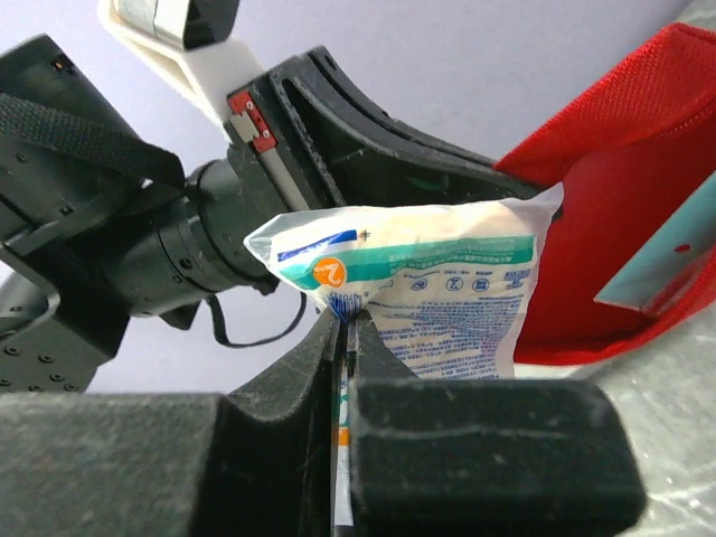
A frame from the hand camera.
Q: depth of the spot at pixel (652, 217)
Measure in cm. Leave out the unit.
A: 16.1
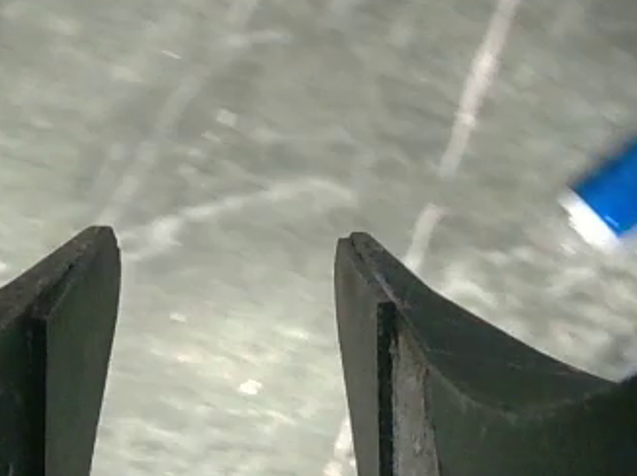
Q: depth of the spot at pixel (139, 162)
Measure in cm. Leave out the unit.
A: 35.9
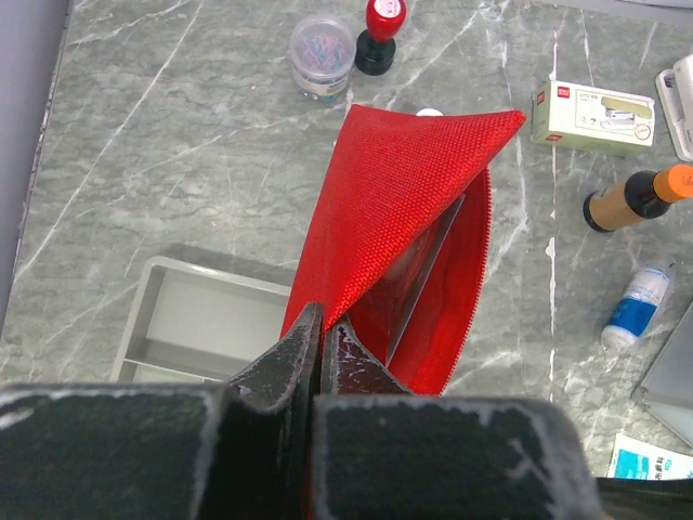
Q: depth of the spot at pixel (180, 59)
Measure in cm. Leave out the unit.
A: 41.7
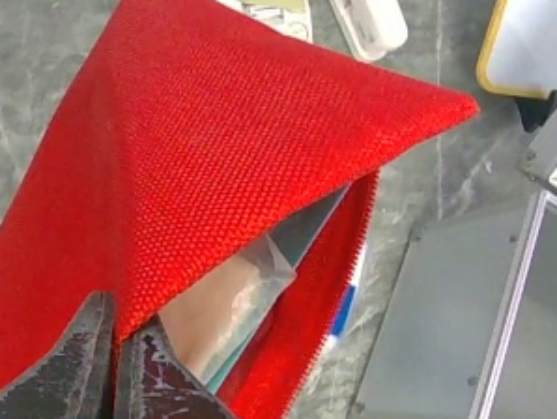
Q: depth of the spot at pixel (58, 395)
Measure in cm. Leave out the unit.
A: 9.2
